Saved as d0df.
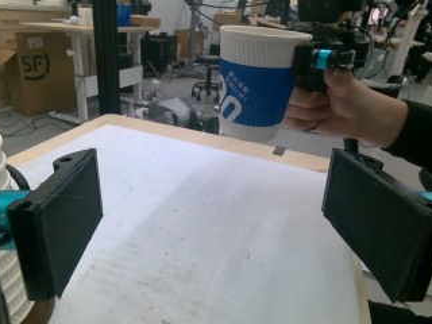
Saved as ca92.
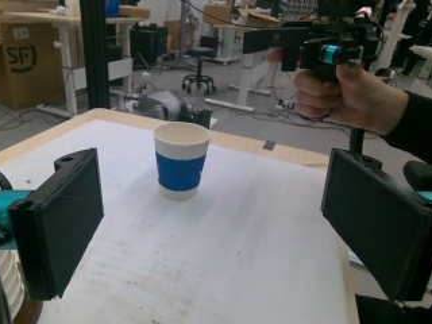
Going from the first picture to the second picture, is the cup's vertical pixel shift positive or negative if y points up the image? Negative
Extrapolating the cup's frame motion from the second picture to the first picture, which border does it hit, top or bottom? Top
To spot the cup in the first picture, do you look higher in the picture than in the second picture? Yes
